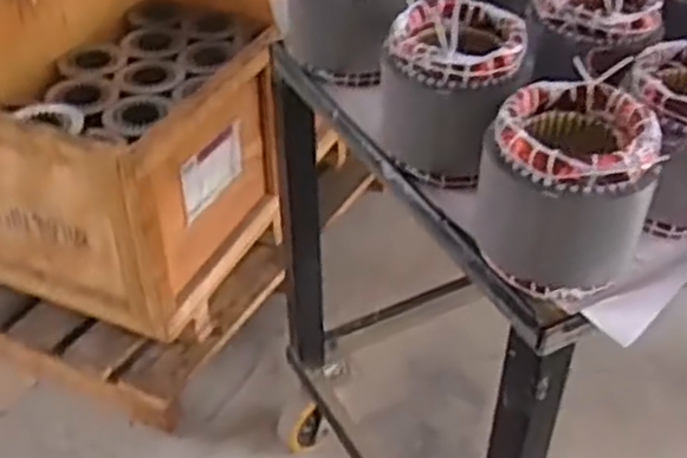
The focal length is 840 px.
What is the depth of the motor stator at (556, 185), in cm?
77.5
